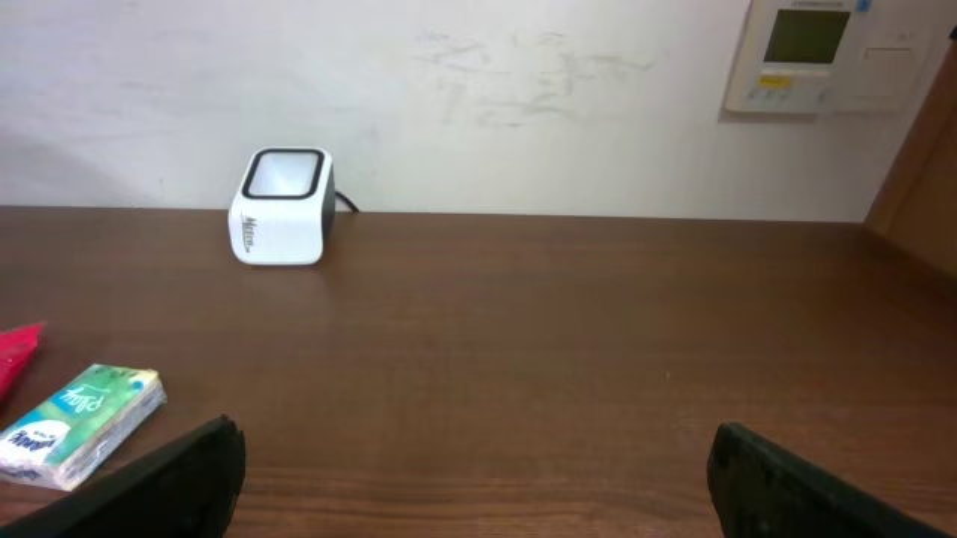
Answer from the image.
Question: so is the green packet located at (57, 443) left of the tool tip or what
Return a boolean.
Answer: True

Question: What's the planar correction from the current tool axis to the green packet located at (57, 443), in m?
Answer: 0.226 to the left; 0.124 down

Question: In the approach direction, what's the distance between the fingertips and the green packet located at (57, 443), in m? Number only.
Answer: 0.124

